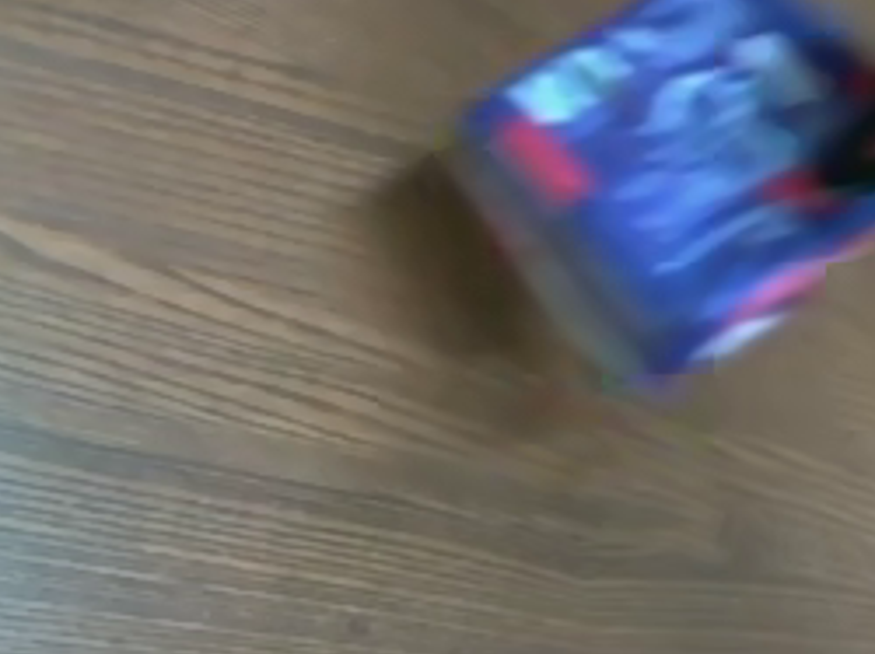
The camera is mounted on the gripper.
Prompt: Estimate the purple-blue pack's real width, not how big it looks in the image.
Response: The purple-blue pack: about 13.4 cm.

